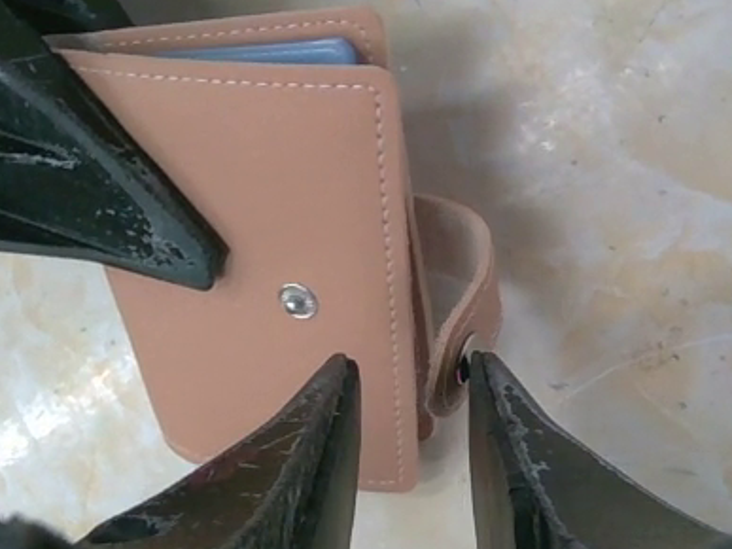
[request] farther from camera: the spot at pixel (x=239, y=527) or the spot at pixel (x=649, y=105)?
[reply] The spot at pixel (x=649, y=105)
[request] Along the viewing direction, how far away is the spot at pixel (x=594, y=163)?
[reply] 17.4 centimetres
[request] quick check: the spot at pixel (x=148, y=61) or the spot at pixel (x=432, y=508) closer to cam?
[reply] The spot at pixel (x=148, y=61)
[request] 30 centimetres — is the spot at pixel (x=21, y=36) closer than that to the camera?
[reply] Yes
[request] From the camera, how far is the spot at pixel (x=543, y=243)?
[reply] 18.1 centimetres
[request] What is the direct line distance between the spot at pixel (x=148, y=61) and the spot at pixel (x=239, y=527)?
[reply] 10.7 centimetres
